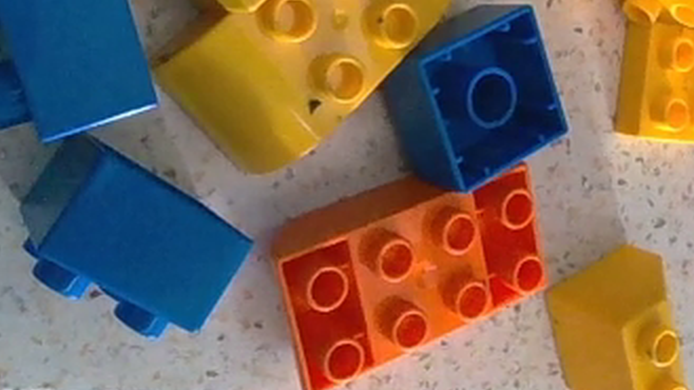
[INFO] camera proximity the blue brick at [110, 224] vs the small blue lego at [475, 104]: the blue brick
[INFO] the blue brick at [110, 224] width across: 0.019 metres
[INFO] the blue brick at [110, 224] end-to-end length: 0.040 metres
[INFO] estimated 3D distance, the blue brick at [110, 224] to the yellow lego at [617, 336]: 0.125 metres
